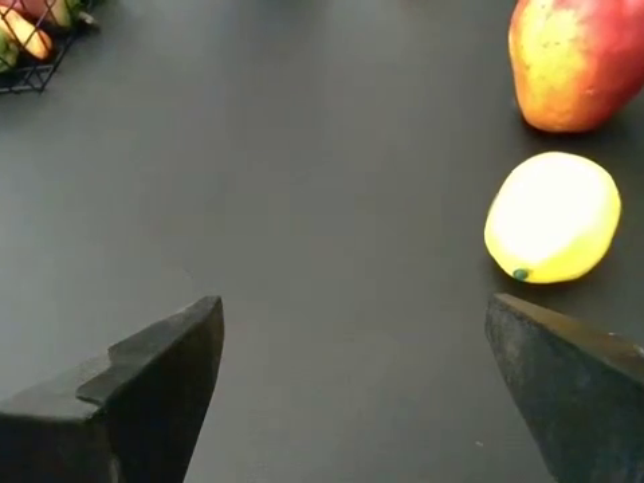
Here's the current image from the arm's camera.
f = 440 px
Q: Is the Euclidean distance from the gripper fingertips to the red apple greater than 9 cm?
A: yes
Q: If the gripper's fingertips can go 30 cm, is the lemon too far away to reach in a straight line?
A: no
